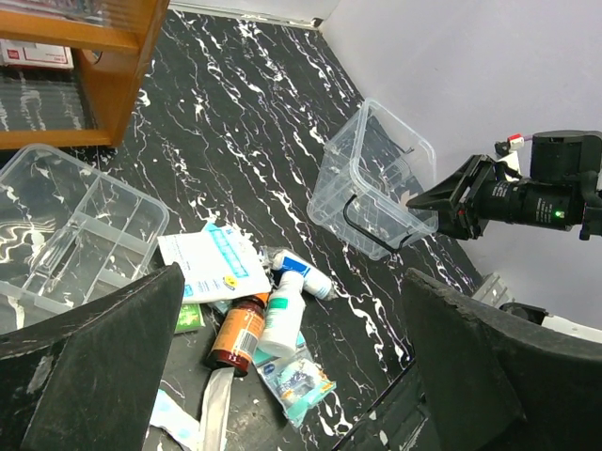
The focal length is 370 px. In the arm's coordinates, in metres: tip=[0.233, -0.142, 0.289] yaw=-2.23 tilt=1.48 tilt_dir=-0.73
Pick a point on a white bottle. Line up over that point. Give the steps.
White bottle: at (285, 303)
Spot straight below the gripper: (125, 383)
Error right in the image ~ 0.145 m
Error up in the image ~ 0.098 m
Image right, in the arm's axes = (cos(yaw), sin(yaw)) = (cos(-2.23), sin(-2.23)) = (-0.612, -0.790)
Image up, in the arm's axes = (-sin(yaw), cos(yaw)) = (0.790, -0.612)
Move = error right * image right + error up * image up = 0.145 * (-0.612, -0.790) + 0.098 * (0.790, -0.612) = (-0.011, -0.175) m
New position = tip + move = (0.233, -0.142) + (-0.011, -0.175) = (0.222, -0.317) m
Distance to move = sqrt((-0.011)**2 + (-0.175)**2) = 0.175 m
Lined up before moving (within 0.02 m)? 0.175 >= 0.02, so no
